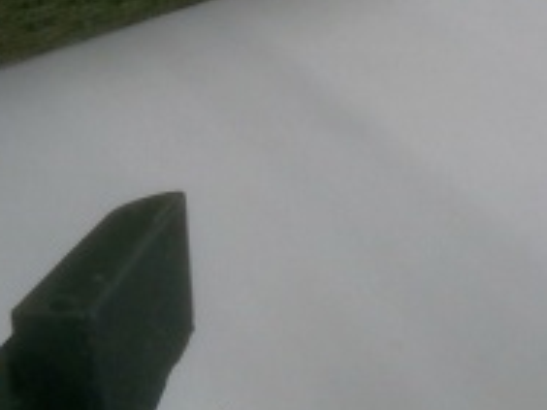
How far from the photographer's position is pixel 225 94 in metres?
0.35

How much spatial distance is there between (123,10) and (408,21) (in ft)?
0.59

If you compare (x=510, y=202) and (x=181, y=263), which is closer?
(x=181, y=263)

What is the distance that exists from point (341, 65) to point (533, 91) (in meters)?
0.11

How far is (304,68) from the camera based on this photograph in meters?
0.37

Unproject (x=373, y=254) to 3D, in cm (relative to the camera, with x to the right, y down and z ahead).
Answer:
(4.4, 2.1, 27.2)

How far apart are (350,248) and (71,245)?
4.64 inches

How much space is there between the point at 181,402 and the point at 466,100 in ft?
0.75

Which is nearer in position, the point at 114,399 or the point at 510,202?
the point at 114,399

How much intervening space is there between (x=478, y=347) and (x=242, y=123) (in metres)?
0.17

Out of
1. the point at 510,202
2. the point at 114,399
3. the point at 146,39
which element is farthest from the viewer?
the point at 146,39

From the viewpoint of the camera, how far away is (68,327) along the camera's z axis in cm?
6.9

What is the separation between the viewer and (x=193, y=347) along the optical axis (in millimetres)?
241

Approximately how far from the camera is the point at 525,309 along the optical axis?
25.1 centimetres

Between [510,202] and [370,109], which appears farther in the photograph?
[370,109]

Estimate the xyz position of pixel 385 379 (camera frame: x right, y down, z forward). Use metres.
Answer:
(0.041, 0.064, 0.230)

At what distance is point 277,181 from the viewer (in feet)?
0.99

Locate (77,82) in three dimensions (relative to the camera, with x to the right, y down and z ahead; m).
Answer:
(-0.106, -0.067, 0.357)

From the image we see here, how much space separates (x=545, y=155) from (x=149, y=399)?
11.25 inches

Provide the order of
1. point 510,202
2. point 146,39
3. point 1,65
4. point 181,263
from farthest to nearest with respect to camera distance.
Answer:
point 146,39 > point 1,65 > point 510,202 > point 181,263

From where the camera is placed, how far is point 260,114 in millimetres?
339

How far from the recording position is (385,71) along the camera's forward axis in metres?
0.37

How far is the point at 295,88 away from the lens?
0.36m
